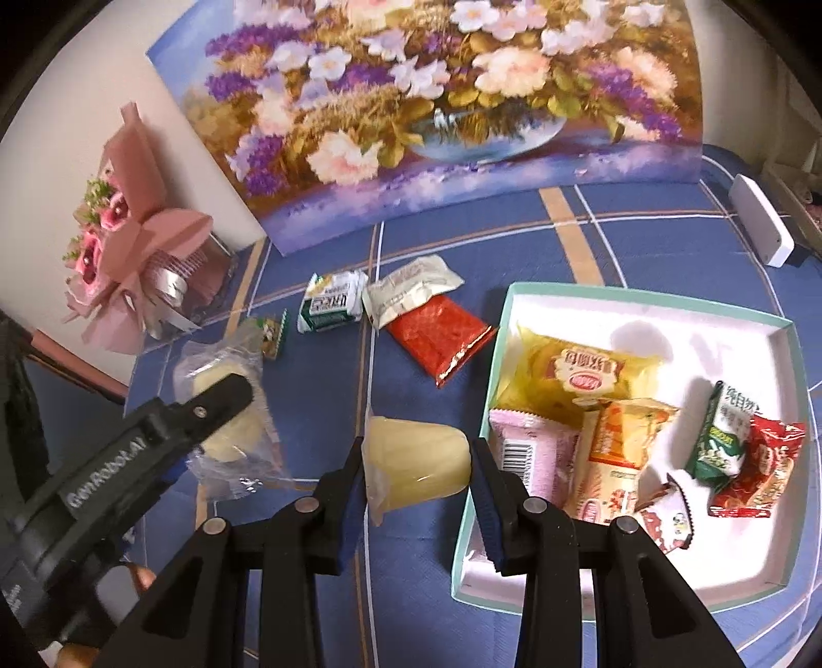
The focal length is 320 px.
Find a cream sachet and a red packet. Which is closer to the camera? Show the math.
Cream sachet: at (411, 293), depth ≈ 26.5 cm
Red packet: at (442, 334), depth ≈ 23.9 cm
Comparison: 23.9 < 26.5
Answer: red packet
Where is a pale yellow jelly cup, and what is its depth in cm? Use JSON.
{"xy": [416, 465], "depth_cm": 10.6}
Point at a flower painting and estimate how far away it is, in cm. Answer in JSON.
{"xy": [437, 103], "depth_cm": 23.6}
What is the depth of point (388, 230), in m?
0.354
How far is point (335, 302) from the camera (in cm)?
29.5
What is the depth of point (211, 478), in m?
0.140
